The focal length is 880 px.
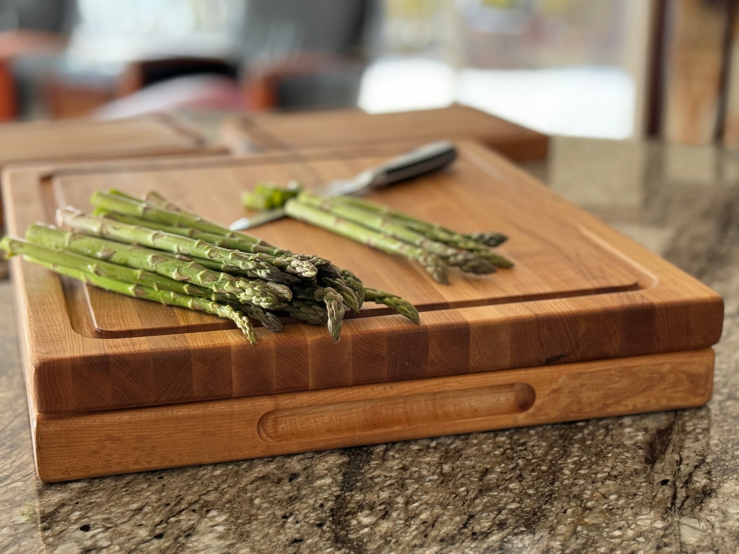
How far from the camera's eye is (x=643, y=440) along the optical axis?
2.79 ft

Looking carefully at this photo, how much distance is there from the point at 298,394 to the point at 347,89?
3.58 metres

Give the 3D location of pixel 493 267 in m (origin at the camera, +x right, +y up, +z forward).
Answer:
(0.14, 0.01, 0.97)

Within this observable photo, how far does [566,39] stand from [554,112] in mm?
513

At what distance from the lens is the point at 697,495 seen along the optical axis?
763 millimetres

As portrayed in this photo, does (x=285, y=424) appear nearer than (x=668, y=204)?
Yes

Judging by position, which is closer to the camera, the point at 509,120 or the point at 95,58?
the point at 509,120

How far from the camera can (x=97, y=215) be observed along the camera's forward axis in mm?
1009

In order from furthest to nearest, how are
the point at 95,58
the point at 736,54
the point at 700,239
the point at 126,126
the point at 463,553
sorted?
the point at 95,58 > the point at 736,54 > the point at 126,126 > the point at 700,239 > the point at 463,553

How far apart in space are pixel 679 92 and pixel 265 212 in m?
1.81

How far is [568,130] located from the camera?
19.6 feet

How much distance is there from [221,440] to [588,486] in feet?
1.08

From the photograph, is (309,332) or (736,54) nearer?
(309,332)

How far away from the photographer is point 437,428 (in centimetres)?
85

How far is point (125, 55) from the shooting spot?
5797 millimetres

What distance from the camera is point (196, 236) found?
0.92m

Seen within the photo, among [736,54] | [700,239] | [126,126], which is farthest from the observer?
[736,54]

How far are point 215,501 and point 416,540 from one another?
0.18m

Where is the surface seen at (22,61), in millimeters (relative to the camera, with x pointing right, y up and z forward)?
(-1958, 1216, 4977)

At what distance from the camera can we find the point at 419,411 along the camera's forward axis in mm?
854

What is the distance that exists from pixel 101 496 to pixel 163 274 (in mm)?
215

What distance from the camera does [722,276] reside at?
1323 millimetres

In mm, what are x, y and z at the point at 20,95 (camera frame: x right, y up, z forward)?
(-1998, 1042, 5051)
